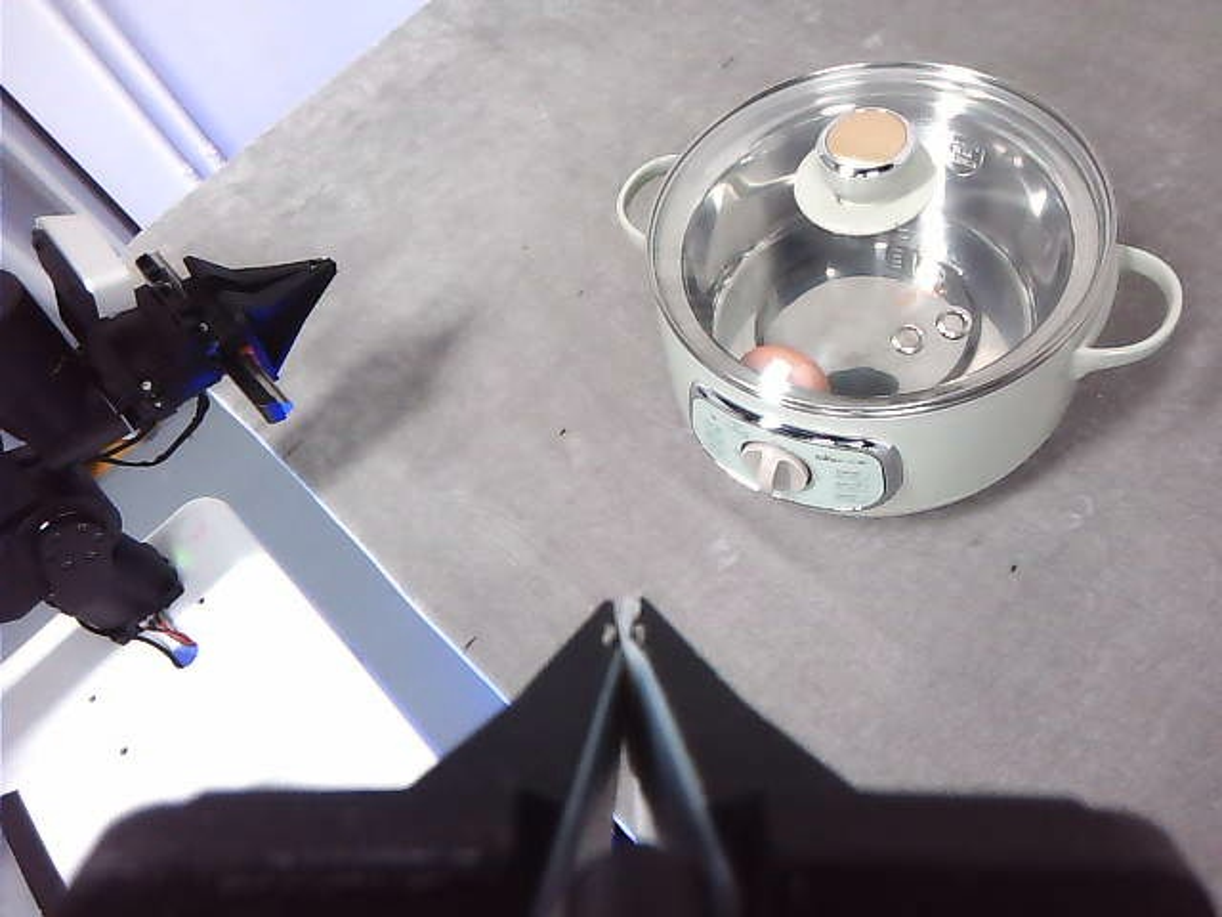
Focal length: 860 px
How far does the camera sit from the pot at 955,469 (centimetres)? About 45.1 centimetres.
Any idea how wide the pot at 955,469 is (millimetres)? About 249 millimetres.
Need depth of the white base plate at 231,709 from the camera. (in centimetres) About 55.3 centimetres.
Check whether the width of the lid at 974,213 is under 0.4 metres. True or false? True.
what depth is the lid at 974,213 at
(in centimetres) About 51.5 centimetres.
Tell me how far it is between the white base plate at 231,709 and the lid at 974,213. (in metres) About 0.554 metres.
